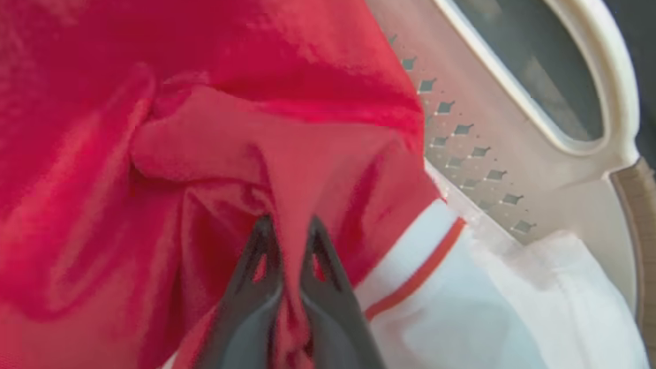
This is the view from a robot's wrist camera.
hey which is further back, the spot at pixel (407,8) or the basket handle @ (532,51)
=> the basket handle @ (532,51)
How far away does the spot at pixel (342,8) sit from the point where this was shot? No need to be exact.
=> 14cm
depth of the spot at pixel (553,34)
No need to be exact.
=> 40cm
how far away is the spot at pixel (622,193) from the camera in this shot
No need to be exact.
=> 17cm
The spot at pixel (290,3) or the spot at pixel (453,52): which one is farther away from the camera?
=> the spot at pixel (453,52)
